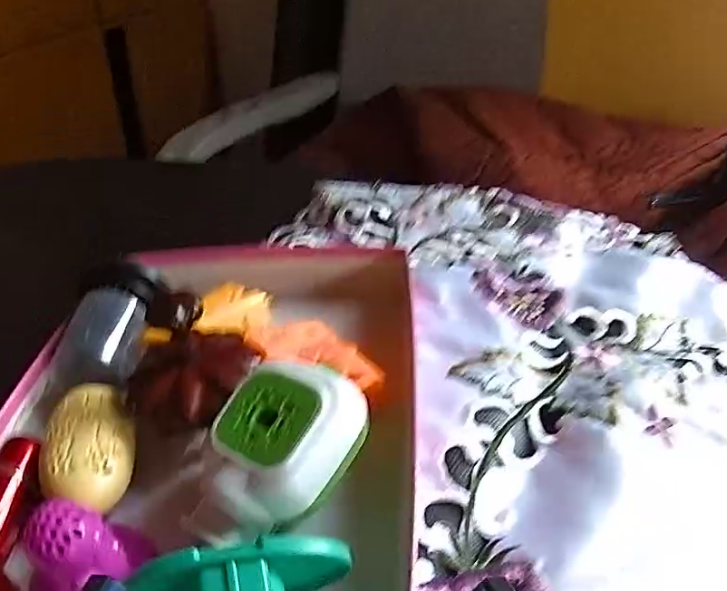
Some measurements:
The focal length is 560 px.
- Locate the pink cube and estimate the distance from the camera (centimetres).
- not in view
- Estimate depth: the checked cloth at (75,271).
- not in view
